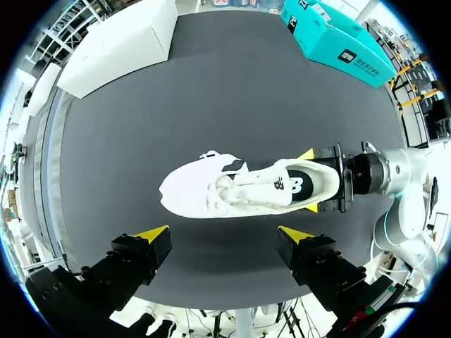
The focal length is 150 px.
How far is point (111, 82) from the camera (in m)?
0.29
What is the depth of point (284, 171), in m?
0.19
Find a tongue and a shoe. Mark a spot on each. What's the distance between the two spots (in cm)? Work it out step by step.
Tongue: at (271, 190), depth ≈ 18.6 cm
Shoe: at (213, 186), depth ≈ 20.1 cm
Offset across the image ≈ 7.6 cm
Depth offset = 20.1 - 18.6 = 1.5 cm
Straight-line distance = sqrt(offset across the image^2 + depth offset^2) = sqrt(7.6^2 + 1.5^2) = 7.7 cm
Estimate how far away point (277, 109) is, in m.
0.29
